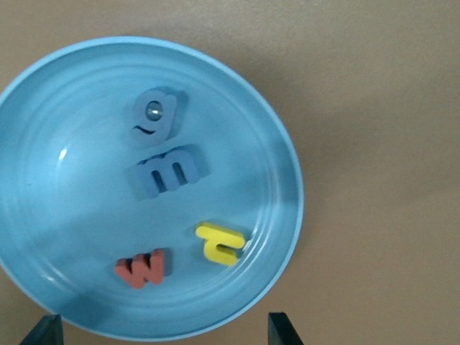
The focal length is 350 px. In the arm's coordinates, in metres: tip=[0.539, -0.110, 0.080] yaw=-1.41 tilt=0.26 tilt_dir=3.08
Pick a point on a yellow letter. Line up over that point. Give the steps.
Yellow letter: at (220, 241)
Where the gripper would land: (178, 239)
Error right in the image: about 0.028 m
Error up in the image: about 0.002 m
Image right, in the arm's axes = (cos(yaw), sin(yaw)) = (cos(-1.41), sin(-1.41)) = (0.160, -0.987)
Image up, in the arm's axes = (-sin(yaw), cos(yaw)) = (0.987, 0.160)
Move = error right * image right + error up * image up = 0.028 * (0.160, -0.987) + 0.002 * (0.987, 0.160) = (0.006, -0.027) m
Goal = tip + move = (0.539, -0.110) + (0.006, -0.027) = (0.545, -0.137) m
Length of the move = sqrt(0.006^2 + (-0.027)^2) = 0.028 m
Lined up before moving (within 0.02 m)? 0.028 >= 0.02, so no
